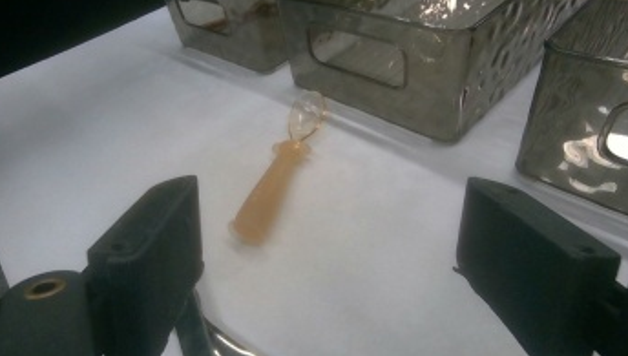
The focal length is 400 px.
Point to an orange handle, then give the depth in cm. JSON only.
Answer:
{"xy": [272, 196], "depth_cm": 23.4}

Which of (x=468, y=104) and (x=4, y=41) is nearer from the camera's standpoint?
(x=468, y=104)

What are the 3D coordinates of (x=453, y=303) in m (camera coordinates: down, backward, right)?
(0.057, -0.182, 0.062)

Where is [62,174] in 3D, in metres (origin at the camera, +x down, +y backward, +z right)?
(-0.003, -0.294, -0.193)

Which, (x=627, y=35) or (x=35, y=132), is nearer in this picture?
(x=627, y=35)

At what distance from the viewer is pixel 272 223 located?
0.229m

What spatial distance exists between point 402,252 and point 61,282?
0.549ft

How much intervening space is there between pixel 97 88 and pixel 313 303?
332 mm

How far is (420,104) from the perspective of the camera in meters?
0.248

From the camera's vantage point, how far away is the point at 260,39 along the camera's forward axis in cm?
33.4

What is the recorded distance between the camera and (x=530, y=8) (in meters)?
0.246

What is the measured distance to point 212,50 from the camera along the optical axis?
39.5 cm

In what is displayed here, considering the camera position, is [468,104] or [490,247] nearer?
[490,247]

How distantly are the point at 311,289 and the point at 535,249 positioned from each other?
135 mm

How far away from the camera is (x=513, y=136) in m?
0.255

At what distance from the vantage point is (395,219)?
0.220 m

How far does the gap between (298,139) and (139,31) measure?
332 mm

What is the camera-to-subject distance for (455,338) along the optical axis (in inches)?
6.74
